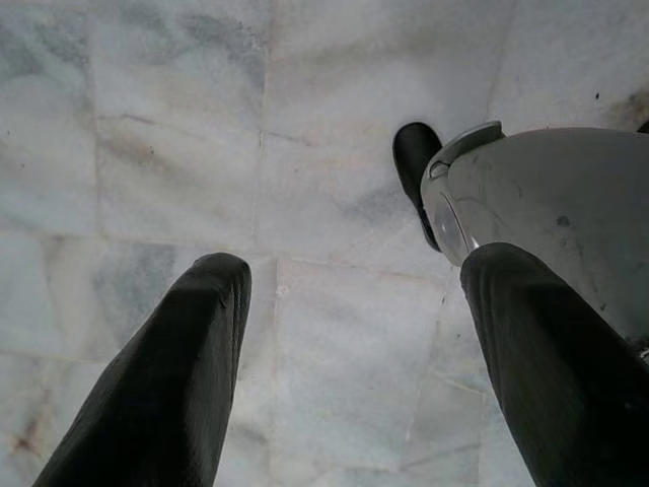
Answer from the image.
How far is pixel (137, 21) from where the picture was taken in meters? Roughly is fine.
0.61 metres.
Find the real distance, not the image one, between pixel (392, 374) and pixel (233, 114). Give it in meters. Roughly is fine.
0.50 metres.
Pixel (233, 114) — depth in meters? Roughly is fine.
0.62 metres.
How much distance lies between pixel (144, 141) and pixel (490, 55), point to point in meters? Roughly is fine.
0.53 metres.
